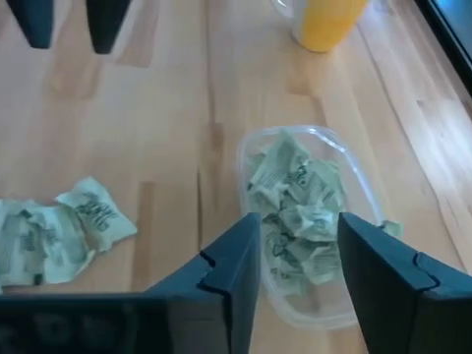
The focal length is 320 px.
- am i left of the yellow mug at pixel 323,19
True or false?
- True.
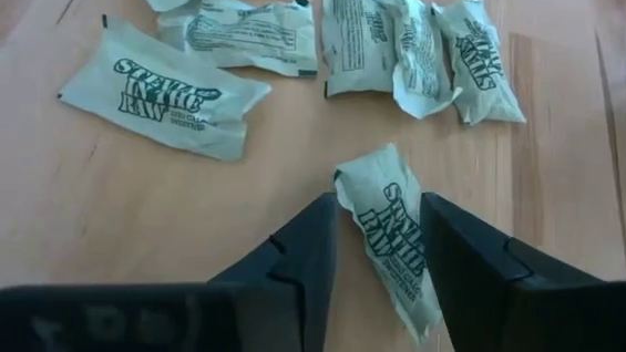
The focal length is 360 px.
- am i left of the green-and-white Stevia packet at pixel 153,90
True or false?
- False.
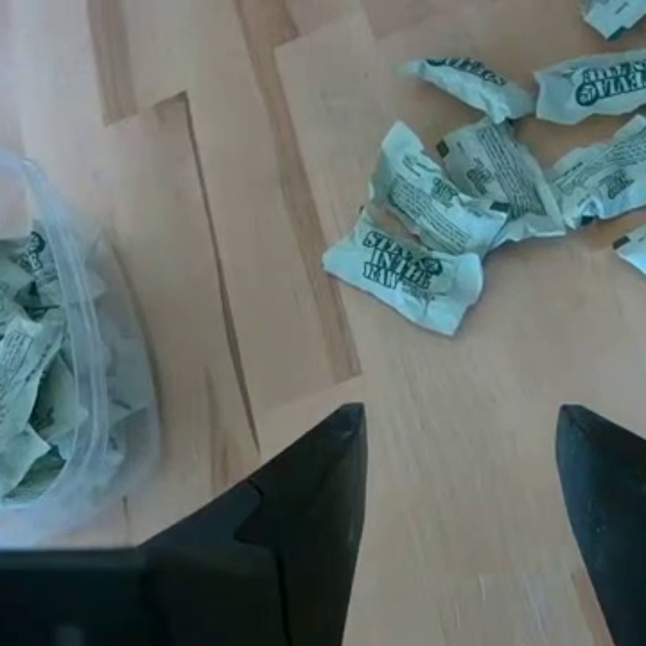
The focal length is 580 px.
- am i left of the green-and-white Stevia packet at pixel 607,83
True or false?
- True.
